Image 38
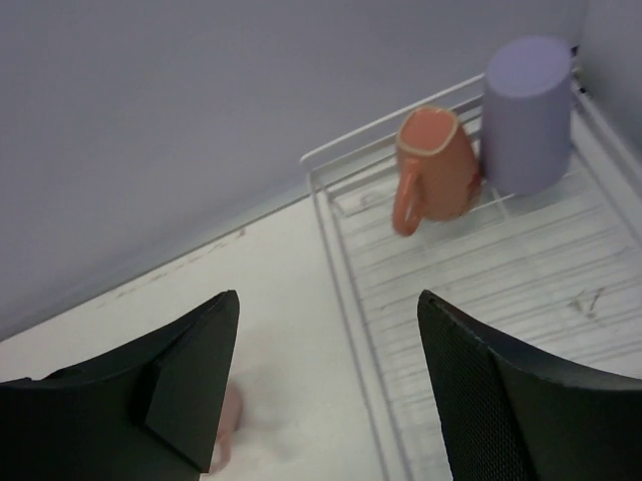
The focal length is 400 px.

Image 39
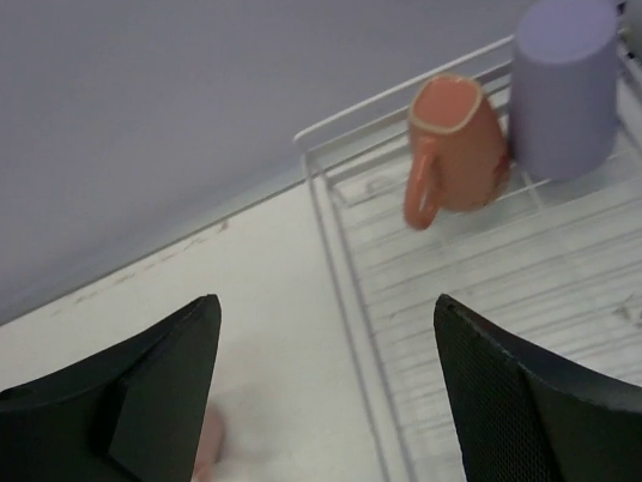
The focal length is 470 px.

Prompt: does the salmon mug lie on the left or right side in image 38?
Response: right

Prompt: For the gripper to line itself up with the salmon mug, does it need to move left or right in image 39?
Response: right

